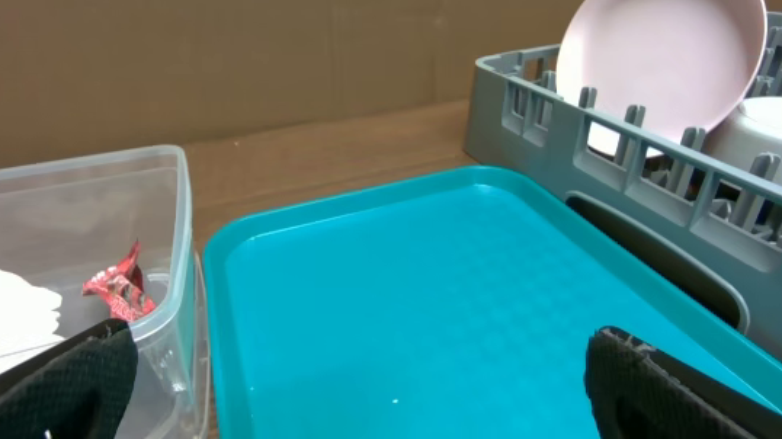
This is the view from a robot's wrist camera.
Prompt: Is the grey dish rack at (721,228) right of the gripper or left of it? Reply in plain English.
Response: I'd say right.

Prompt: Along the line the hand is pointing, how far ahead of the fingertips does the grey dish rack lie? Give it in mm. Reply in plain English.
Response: Looks like 179 millimetres.

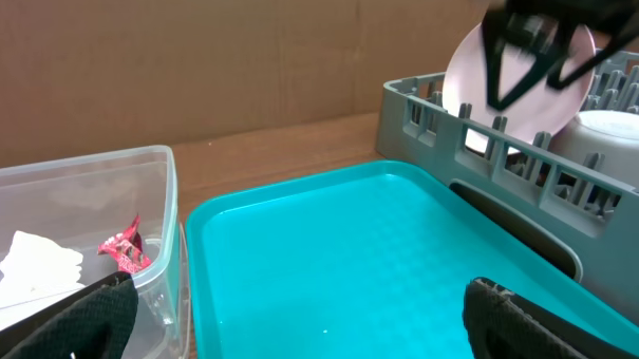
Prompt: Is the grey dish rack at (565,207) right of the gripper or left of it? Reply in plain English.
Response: I'd say right.

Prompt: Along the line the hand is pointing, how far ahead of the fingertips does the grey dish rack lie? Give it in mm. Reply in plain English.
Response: Looks like 178 millimetres.

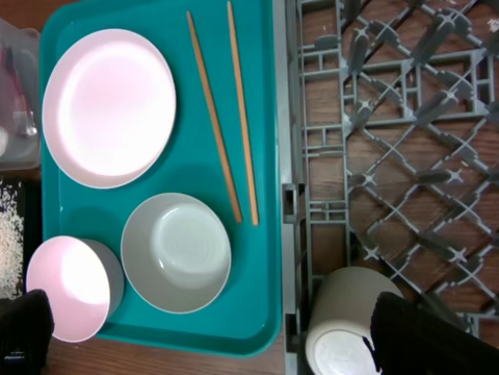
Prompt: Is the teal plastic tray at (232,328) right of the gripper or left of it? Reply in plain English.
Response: I'd say right.

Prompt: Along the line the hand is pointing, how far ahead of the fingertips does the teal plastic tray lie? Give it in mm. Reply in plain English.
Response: Looks like 194 millimetres.

